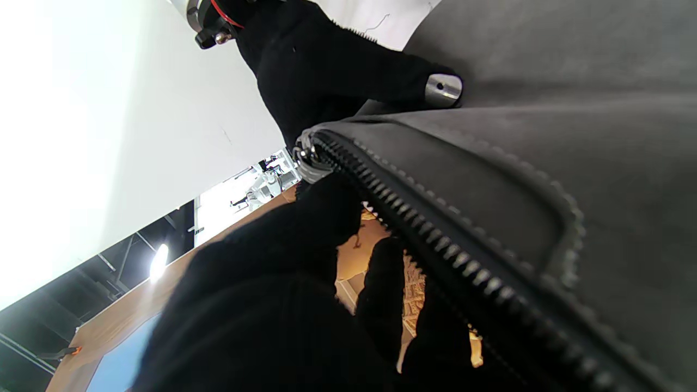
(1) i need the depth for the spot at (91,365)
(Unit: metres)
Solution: 0.916 metres
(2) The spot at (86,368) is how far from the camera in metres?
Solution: 0.912 metres
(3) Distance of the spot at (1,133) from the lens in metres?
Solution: 0.847 metres
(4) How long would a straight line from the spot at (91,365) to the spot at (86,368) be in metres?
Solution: 0.017 metres
